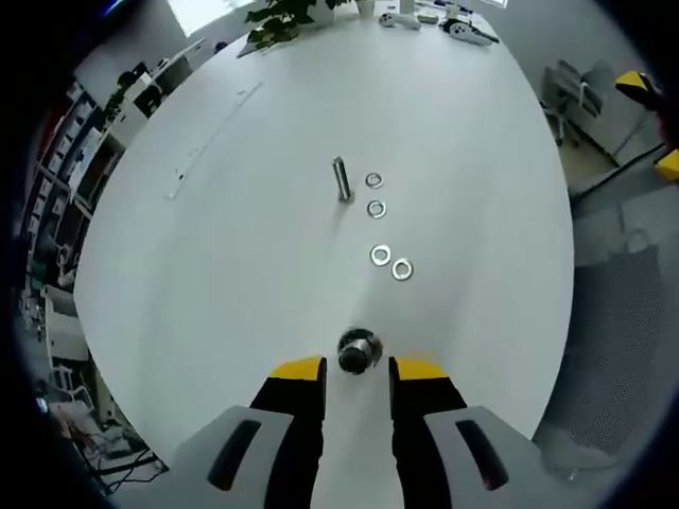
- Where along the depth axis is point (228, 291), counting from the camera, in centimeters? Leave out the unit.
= 21.2
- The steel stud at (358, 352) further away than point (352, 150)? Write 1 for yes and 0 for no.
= 0
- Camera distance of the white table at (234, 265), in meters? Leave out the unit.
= 0.219
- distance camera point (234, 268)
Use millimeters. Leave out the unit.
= 218
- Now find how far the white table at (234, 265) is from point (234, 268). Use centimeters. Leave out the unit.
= 0.4
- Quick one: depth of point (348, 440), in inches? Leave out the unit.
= 6.3
